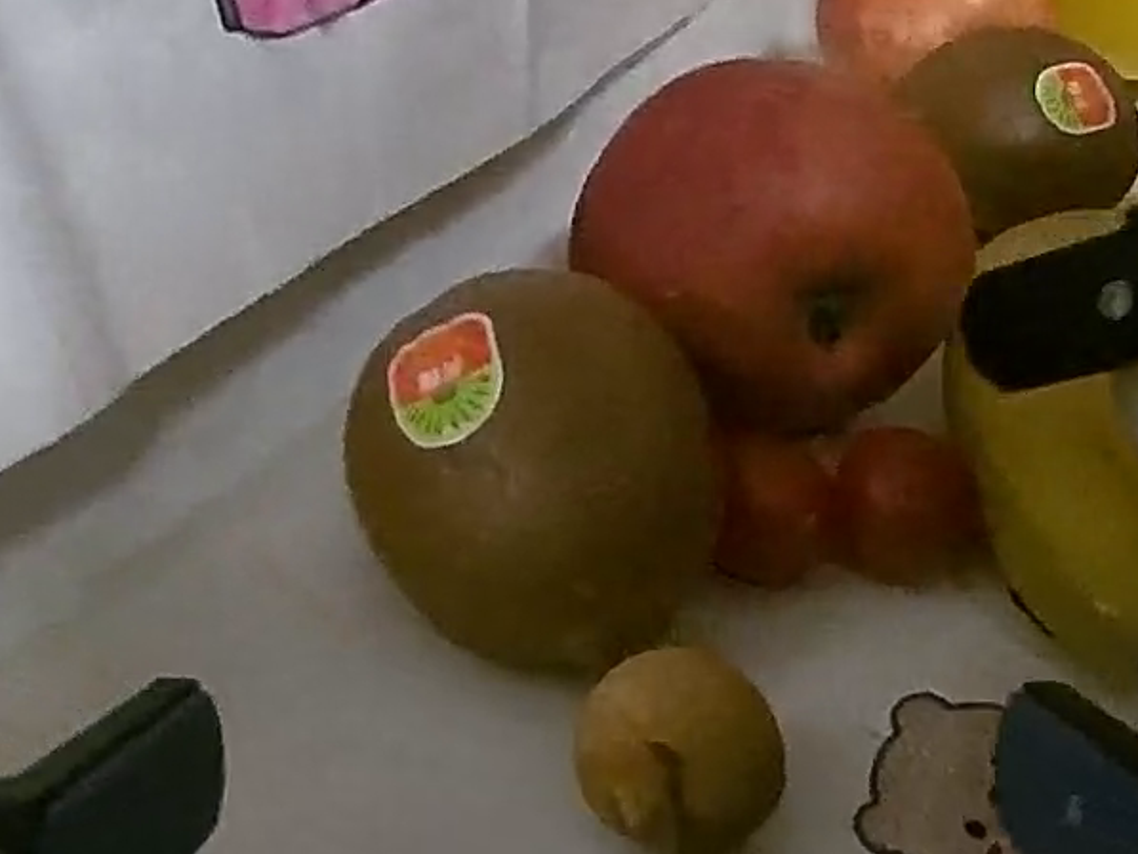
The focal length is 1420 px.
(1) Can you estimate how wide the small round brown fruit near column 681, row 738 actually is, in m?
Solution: Best guess: 0.029 m.
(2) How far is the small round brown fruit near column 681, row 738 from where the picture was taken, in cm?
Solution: The small round brown fruit near column 681, row 738 sits about 17.7 cm away.
